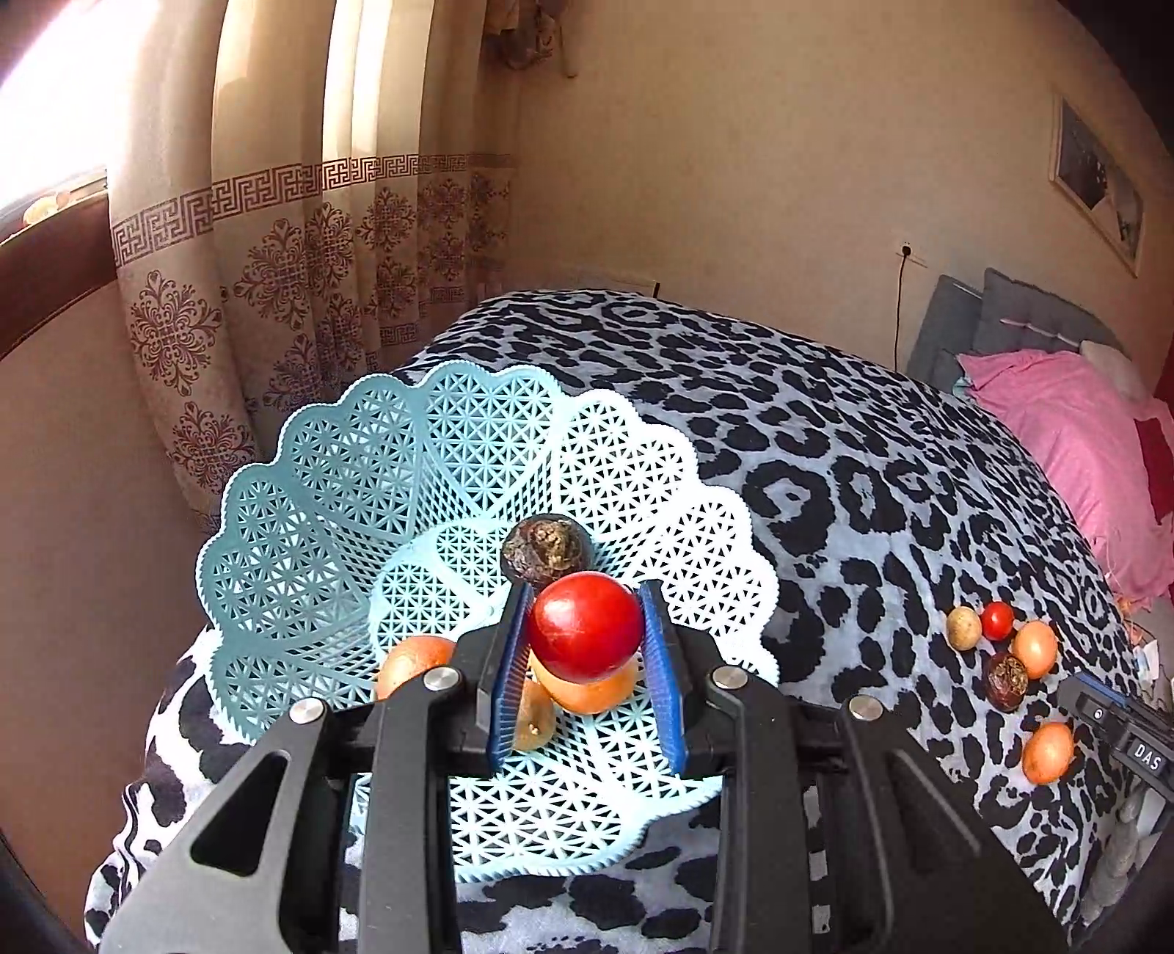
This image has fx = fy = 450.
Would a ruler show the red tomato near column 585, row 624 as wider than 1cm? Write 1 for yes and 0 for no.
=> 1
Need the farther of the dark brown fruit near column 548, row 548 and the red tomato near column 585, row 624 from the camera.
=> The dark brown fruit.
